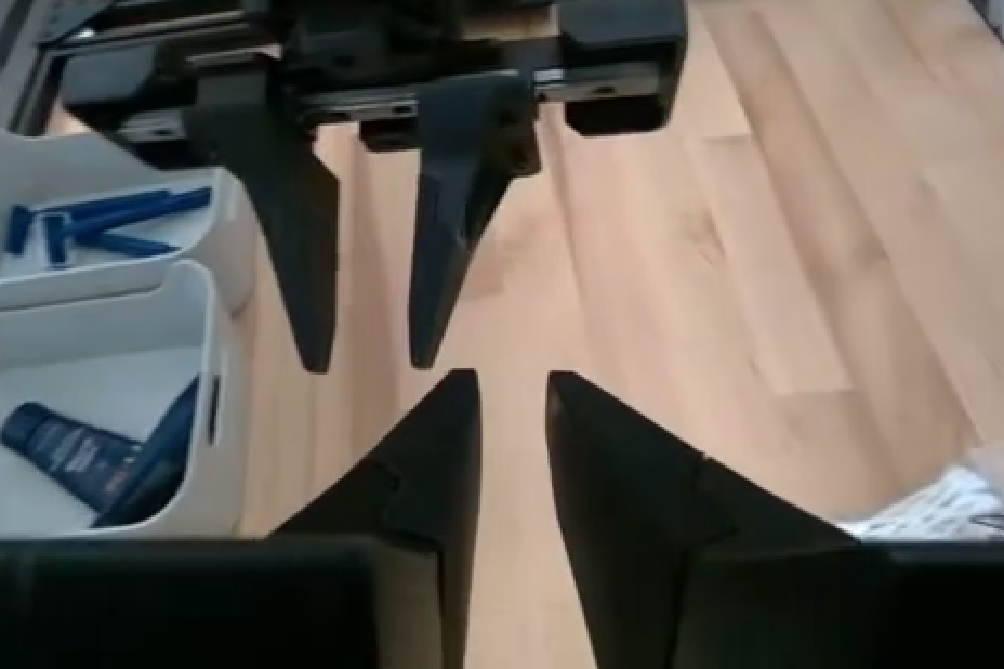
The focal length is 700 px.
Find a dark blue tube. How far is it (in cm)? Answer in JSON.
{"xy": [83, 453], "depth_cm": 37.5}
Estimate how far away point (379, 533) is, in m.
0.061
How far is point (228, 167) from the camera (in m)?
0.201
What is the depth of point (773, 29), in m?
0.528
